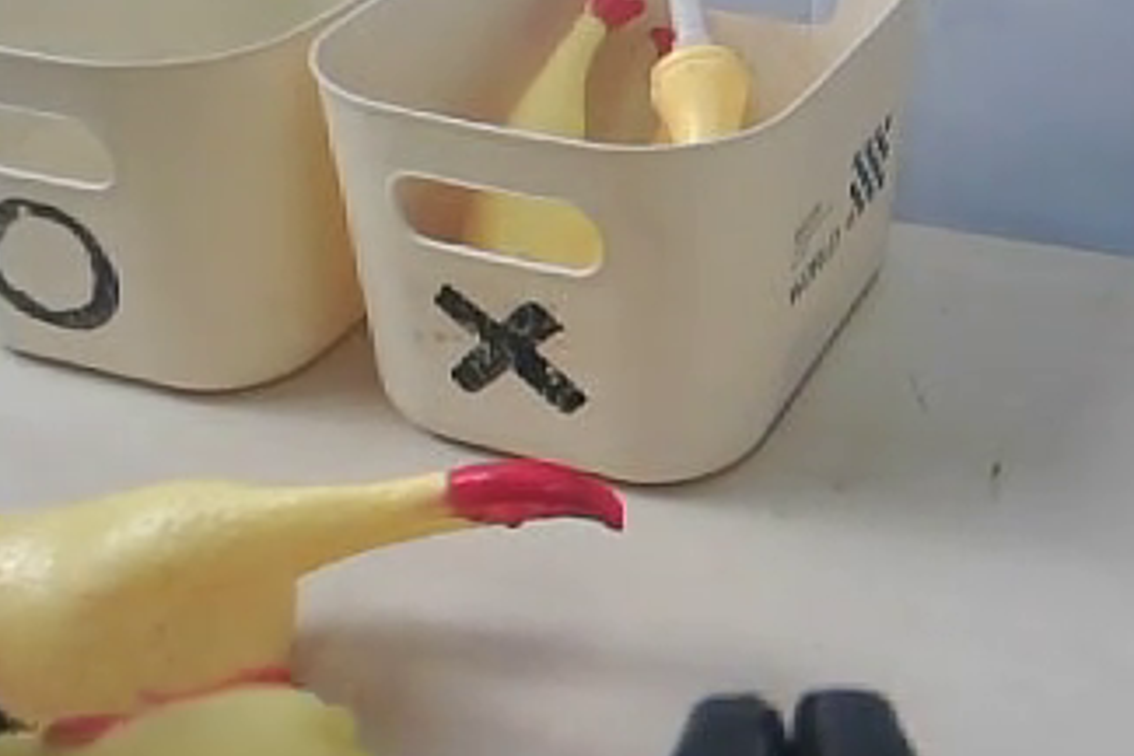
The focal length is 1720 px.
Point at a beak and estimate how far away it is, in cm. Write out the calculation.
Position in the image: (509, 491)
Endpoints: (445, 491), (617, 496)
Span in pixels = √((617 - 445)² + (496 - 491)²) = 172 px
Actual span ≈ 5.1 cm
Depth = focal length × actual span / span in pixels = 1720 × 5.1 / 172 = 51.0 cm
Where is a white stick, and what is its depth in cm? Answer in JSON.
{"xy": [691, 19], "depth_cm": 73.3}
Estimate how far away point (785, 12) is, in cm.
85.4
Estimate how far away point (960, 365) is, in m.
0.708
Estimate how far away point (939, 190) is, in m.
0.952
